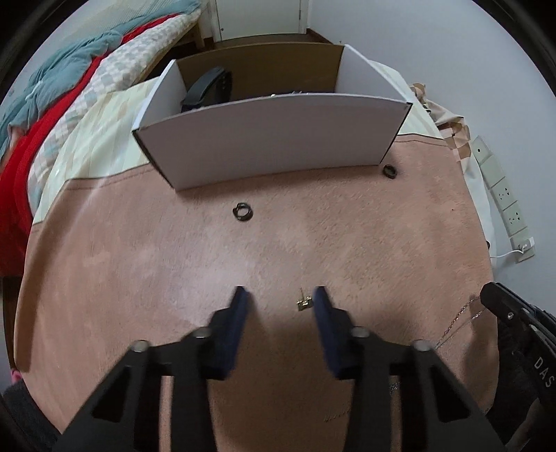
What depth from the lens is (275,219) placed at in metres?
0.147

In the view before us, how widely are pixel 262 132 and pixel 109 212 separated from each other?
156 mm

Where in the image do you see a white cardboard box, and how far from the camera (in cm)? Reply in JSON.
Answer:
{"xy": [274, 139], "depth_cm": 12.7}

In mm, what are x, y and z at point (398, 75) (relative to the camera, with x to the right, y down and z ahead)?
(191, -259, 229)

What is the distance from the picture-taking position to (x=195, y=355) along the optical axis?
0.062 meters

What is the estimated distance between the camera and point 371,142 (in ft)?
0.458

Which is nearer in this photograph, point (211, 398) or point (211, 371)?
point (211, 371)

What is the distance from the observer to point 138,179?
0.163 m

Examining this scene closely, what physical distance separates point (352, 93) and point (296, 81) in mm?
63

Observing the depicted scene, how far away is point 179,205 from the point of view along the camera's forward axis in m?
0.152

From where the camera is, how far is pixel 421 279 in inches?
5.10

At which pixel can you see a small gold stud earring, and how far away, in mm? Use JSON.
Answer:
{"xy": [303, 304], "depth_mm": 126}

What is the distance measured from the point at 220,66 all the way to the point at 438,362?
0.815 ft

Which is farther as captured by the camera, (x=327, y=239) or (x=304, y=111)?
(x=327, y=239)

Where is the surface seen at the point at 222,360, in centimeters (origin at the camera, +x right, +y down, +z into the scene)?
(-2.1, 4.5, 6.6)

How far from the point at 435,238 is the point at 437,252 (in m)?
0.012

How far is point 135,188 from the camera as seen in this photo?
6.27 inches

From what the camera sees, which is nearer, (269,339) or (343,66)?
(269,339)

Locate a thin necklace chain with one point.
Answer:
(454, 324)

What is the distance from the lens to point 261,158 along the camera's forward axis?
0.142 m
